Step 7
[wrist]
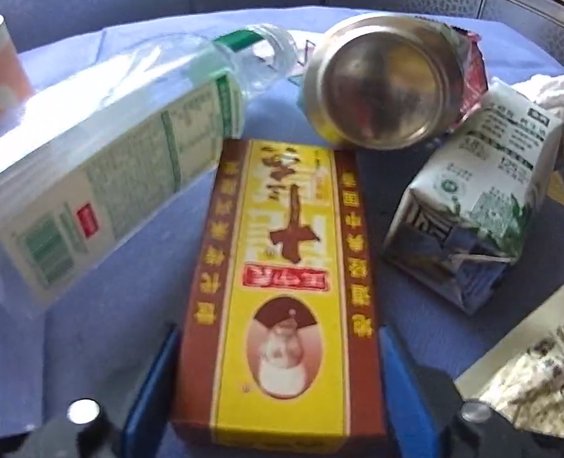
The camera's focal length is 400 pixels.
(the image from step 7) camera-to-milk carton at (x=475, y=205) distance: 0.131 m
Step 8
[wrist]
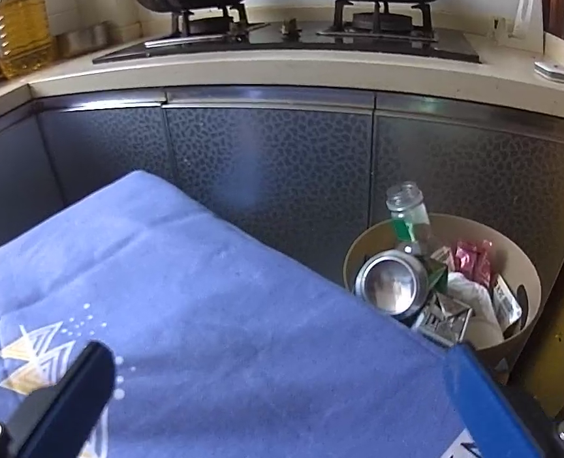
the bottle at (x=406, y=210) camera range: 0.427 m
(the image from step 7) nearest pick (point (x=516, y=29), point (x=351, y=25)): Point (x=351, y=25)
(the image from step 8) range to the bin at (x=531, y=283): 0.371 m
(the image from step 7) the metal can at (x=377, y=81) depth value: 0.146 m
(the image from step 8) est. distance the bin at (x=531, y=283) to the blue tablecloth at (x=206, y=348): 0.337 m
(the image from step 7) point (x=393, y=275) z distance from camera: 0.162 m
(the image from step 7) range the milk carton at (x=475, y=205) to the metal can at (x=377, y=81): 0.060 m
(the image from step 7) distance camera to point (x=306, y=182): 0.153 m
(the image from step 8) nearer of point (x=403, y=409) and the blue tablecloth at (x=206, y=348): Point (x=403, y=409)
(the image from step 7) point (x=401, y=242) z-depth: 0.155 m
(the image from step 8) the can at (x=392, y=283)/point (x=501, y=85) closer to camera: The can at (x=392, y=283)
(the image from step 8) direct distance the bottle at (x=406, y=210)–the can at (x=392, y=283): 0.119 m
